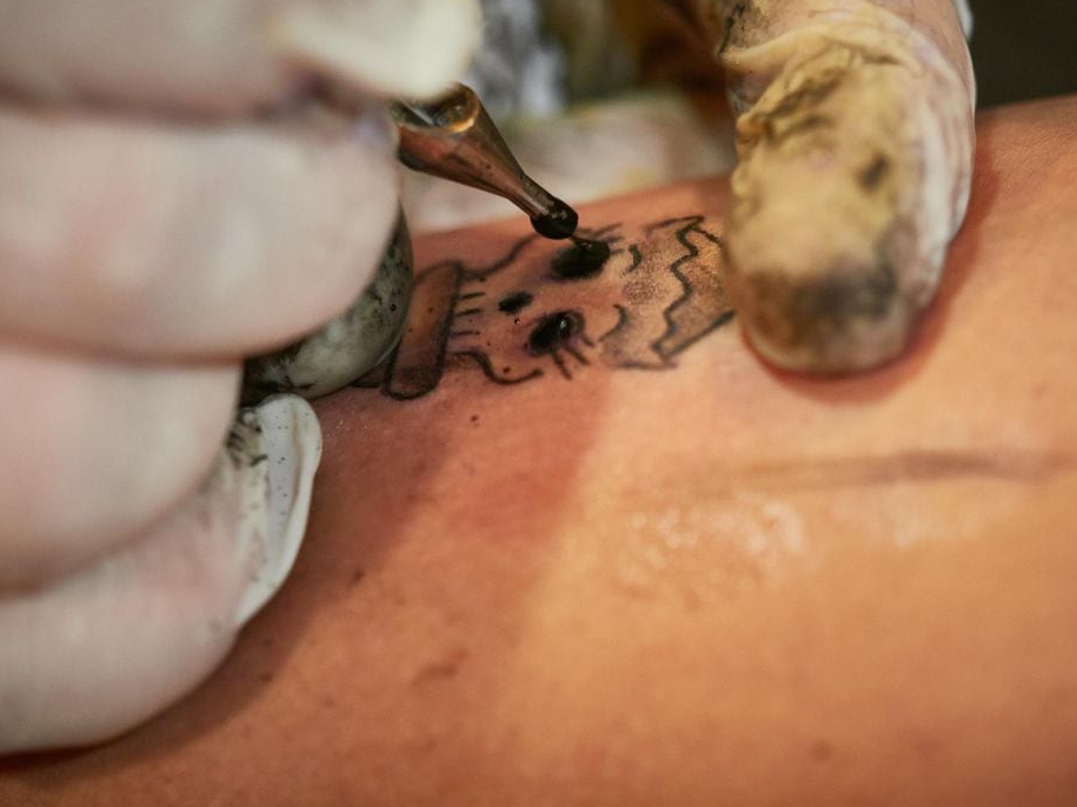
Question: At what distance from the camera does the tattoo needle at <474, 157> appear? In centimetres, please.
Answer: About 13.9 cm.

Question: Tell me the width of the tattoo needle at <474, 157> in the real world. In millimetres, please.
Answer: 6 mm wide.

